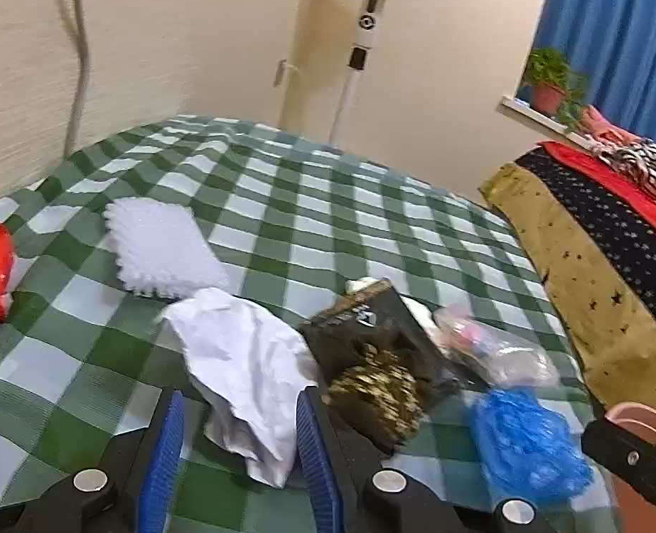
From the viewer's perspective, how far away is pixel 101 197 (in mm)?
280

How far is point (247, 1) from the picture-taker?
68.4cm

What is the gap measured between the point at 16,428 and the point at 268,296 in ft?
0.54

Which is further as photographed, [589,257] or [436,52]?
[436,52]

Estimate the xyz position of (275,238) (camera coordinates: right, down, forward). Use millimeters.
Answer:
(-41, -22, 340)

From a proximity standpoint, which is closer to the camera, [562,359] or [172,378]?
[172,378]

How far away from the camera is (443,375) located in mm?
233

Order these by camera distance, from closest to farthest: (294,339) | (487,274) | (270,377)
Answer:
1. (270,377)
2. (294,339)
3. (487,274)

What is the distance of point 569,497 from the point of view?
7.80 inches

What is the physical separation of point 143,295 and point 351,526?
0.18 meters

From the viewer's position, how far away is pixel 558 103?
5.349 ft

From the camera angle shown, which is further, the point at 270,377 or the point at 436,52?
the point at 436,52

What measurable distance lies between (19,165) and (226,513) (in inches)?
11.55

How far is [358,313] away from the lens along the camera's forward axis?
0.840 ft

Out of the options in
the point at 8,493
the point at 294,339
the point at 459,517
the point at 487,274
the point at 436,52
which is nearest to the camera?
the point at 459,517

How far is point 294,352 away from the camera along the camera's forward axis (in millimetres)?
196

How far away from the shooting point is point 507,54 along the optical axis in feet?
4.43

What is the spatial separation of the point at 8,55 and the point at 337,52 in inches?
53.51

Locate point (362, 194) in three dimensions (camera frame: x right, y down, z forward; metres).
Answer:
(0.040, -0.080, 0.488)

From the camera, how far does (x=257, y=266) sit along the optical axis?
0.29 metres

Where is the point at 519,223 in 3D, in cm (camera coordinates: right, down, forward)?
(46.9, -10.6, 99.0)

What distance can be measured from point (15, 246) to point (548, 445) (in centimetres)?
32.2

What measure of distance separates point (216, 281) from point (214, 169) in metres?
0.20
